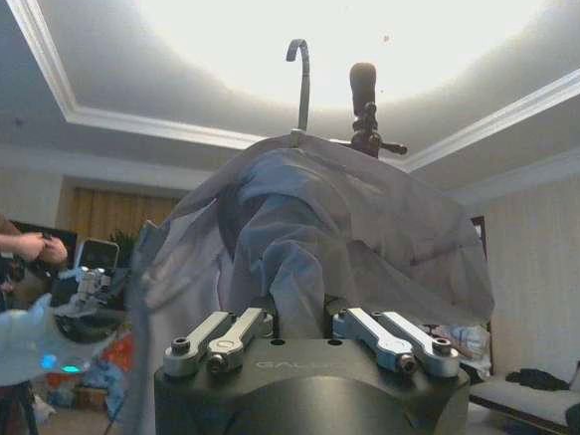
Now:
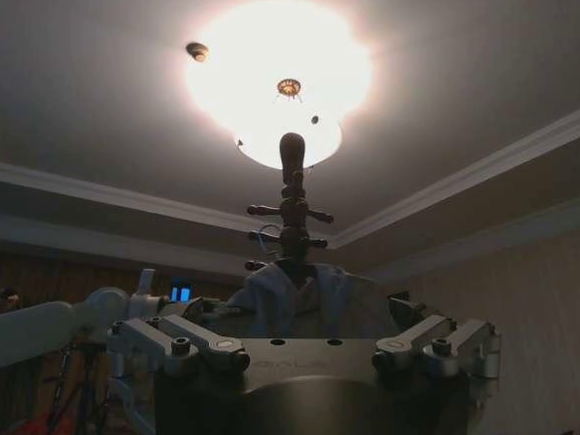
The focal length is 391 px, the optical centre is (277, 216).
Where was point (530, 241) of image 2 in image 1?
out of view
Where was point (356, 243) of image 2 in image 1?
[429, 168]
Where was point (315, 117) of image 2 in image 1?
[386, 37]
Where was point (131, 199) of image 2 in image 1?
[200, 134]
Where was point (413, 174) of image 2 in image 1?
[496, 90]
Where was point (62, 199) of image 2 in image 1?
[137, 138]
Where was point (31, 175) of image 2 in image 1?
[108, 117]
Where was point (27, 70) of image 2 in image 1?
[93, 12]
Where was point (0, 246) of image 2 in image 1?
[90, 184]
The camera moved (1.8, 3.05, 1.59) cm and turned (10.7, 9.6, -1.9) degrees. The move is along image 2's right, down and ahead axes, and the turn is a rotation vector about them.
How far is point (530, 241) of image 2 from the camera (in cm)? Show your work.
Match in image 1: out of view, so can't triangulate
Depth ≈ 354.0 cm
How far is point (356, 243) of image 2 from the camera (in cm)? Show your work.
Match in image 1: (429, 168)
Lens distortion: small
Corrected for the turn = (429, 168) rotated by (-10.7, -9.6, 1.9) degrees = (357, 246)
Disparity in y = 246 − 243 = 3 px, too small to triangulate
Depth ≈ 440.7 cm
